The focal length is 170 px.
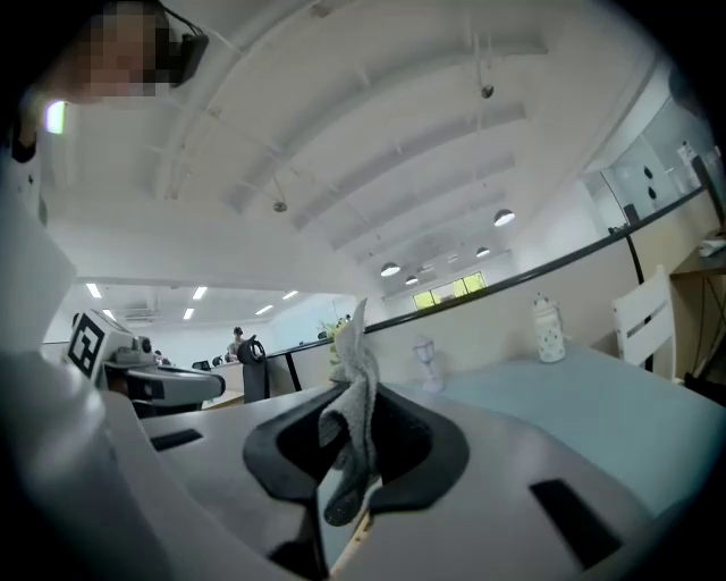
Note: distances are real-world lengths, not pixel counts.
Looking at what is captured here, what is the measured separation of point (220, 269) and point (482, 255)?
703.2 centimetres

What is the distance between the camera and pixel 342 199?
10.395 ft

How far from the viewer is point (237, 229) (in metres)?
2.403

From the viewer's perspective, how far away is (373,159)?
104.31 inches

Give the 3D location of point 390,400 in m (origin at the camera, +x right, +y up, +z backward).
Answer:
(0.013, -0.050, -0.075)

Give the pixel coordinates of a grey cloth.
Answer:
(354, 421)

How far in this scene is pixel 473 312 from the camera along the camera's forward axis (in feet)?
1.764

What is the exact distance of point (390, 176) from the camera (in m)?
3.052

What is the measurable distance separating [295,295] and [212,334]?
9.641 feet

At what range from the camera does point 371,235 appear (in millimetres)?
4650

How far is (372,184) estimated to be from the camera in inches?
124.17

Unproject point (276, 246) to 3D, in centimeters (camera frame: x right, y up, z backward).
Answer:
(-171.5, 96.9, -307.7)

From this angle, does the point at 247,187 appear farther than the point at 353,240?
No

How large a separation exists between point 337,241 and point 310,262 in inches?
47.73

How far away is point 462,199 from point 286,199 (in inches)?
172.50

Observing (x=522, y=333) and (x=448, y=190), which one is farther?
(x=448, y=190)

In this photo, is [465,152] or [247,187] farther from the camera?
[465,152]

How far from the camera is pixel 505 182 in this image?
3.299 m
